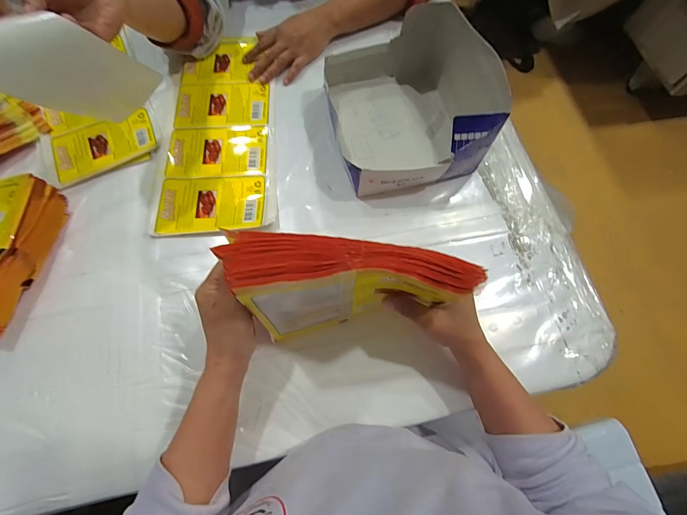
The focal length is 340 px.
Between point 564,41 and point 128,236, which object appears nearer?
point 128,236

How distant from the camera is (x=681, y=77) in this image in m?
1.16

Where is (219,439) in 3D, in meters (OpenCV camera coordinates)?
(-0.111, 0.162, 0.300)

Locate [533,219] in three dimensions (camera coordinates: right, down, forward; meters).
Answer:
(0.251, -0.050, 0.455)

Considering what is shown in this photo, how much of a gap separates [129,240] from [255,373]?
0.786ft

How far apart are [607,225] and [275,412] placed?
4.782 feet

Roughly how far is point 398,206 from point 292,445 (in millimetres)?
309

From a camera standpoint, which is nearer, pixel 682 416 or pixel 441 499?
pixel 441 499

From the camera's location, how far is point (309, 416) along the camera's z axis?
36.7 cm

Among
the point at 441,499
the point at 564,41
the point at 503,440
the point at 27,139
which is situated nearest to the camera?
the point at 441,499

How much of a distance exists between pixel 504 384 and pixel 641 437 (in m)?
1.38

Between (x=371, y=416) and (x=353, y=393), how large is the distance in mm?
30

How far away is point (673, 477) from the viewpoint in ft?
2.82

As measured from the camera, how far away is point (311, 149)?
47.7 centimetres

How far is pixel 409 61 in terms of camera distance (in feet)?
1.67

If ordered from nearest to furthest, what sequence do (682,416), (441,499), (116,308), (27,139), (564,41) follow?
1. (441,499)
2. (116,308)
3. (27,139)
4. (682,416)
5. (564,41)

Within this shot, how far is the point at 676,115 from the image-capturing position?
4.479 feet

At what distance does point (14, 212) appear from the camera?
386mm

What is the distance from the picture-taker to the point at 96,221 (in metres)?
0.44

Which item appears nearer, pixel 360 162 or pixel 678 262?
pixel 360 162

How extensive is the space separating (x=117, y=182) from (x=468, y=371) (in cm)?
50.0

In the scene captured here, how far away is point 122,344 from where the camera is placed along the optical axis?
38.4cm

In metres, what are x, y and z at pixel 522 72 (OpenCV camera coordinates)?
(0.760, -0.789, 1.446)
